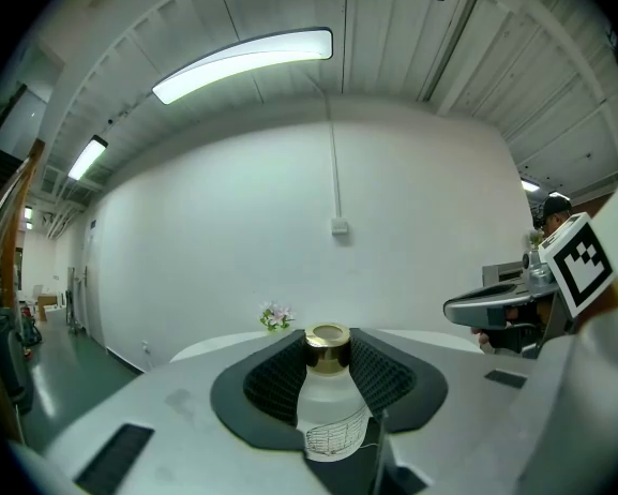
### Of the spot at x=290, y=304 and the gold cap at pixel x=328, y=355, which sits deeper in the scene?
The spot at x=290, y=304

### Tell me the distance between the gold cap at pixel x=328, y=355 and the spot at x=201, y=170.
Roughly 1.509 metres

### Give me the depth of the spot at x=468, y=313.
Roughly 0.123 metres

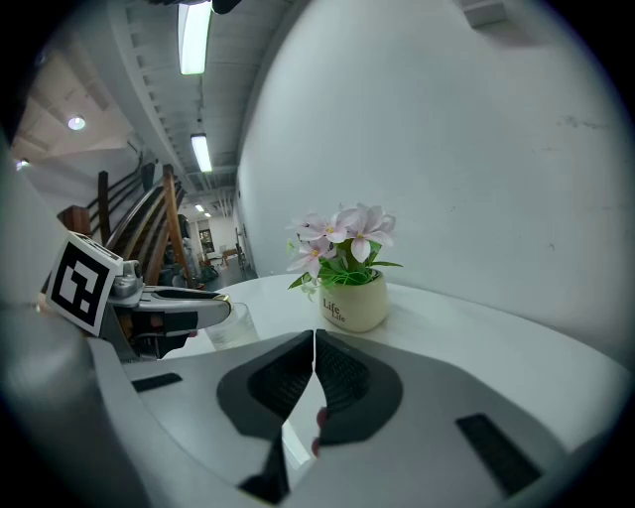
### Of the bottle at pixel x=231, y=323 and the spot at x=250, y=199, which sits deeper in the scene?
The spot at x=250, y=199

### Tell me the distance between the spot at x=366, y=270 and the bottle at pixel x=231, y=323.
Roughly 0.186 metres

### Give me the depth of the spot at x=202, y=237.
Roughly 3.405 metres

